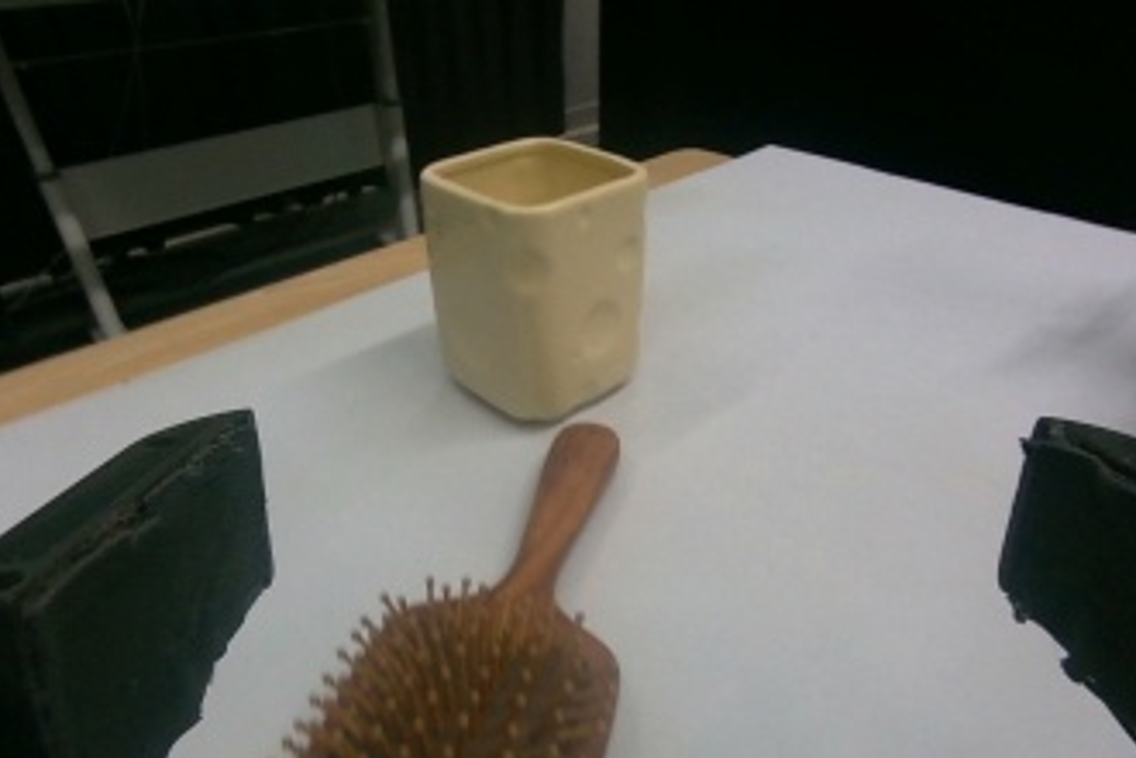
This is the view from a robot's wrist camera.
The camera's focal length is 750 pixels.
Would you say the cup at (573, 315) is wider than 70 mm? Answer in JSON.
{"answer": true}
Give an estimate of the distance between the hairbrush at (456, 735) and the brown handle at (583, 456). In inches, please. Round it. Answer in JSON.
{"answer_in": 5}
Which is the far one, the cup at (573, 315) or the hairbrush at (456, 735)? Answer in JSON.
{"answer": "cup"}
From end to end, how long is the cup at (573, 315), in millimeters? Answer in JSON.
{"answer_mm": 140}
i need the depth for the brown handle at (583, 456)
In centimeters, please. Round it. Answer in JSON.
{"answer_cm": 32}
